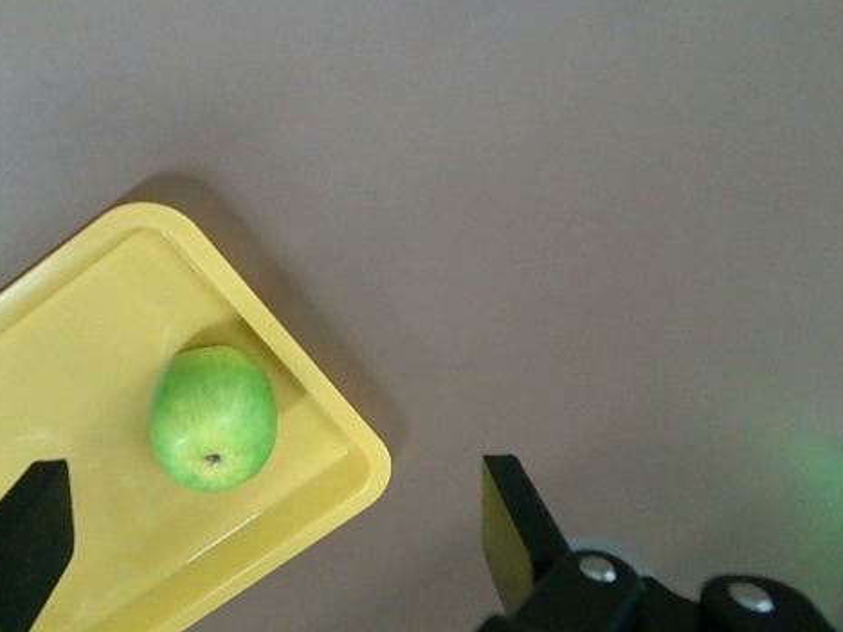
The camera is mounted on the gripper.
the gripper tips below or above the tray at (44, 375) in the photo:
Below.
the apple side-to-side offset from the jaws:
4.9 cm to the left.
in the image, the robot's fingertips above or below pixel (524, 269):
Below.
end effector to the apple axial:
22.1 cm.
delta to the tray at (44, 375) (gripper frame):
16.4 cm to the left; 7.3 cm down; 27.3 cm forward.
